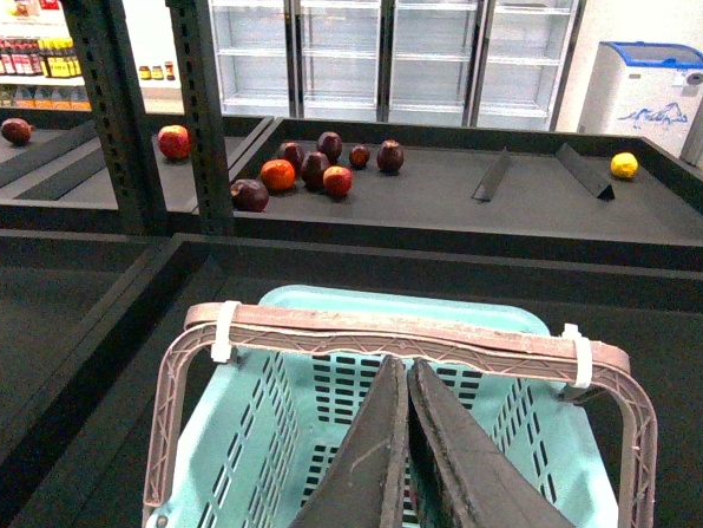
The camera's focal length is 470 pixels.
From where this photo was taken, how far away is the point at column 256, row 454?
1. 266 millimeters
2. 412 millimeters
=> 2
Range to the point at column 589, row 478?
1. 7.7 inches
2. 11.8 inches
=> 2
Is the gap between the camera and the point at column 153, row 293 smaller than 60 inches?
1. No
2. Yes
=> 2
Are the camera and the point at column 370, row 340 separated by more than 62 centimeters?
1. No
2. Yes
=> 1
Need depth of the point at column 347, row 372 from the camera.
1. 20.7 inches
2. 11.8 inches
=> 1
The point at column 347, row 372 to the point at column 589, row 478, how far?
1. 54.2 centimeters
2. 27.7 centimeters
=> 2
